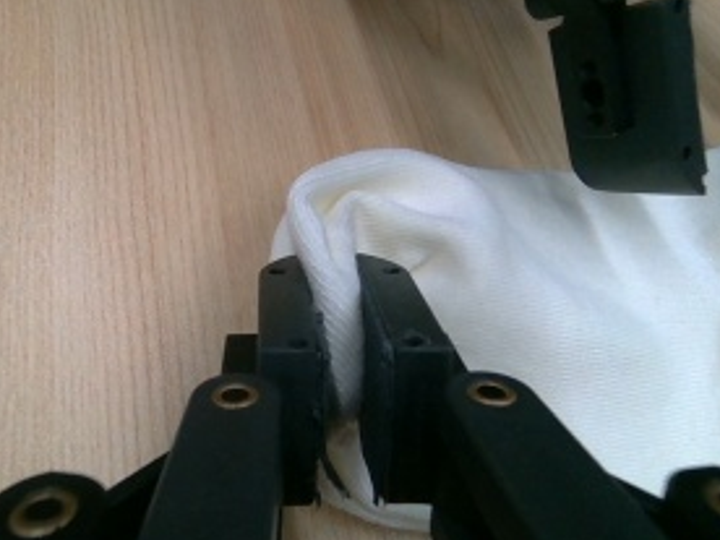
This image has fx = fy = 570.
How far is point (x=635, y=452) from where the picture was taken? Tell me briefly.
Roughly 10.1 cm from the viewpoint.
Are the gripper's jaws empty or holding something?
They are holding a bunched-up fold of white fabric.
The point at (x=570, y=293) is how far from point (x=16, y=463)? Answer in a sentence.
I'd say 10.3 cm.
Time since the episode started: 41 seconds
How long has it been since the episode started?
It has been 41 seconds since the episode started.
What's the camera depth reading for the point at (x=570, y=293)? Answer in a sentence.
That's 11.0 cm.
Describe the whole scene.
A black gripper is pinching the edge of a piece of white fabric on a light wood-grain surface. The fabric spreads out to the right, and another black mechanical part hangs over it at the upper right.
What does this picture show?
It shows black gripper jaws closed on white cloth over a pale wooden surface.
